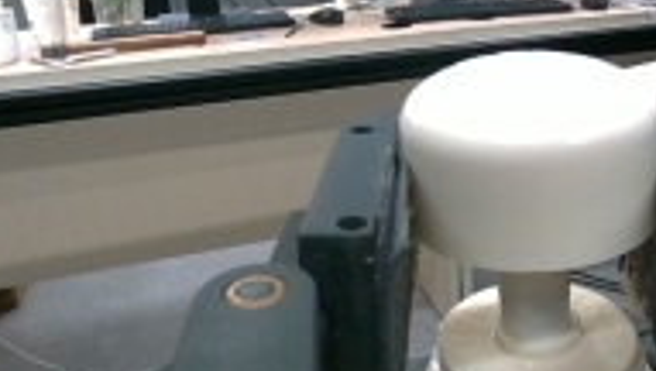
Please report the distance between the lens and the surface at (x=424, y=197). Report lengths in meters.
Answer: 0.091 m, roughly.
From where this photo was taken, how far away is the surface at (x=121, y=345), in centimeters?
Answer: 195.1 cm.
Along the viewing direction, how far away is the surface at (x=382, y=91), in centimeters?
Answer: About 157.6 cm.
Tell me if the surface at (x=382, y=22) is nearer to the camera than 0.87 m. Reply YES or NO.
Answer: NO
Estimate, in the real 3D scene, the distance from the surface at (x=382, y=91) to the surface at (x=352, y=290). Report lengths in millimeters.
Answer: About 1517 mm, straight-line.
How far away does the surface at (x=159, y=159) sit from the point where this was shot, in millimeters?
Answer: 1541 mm or so.
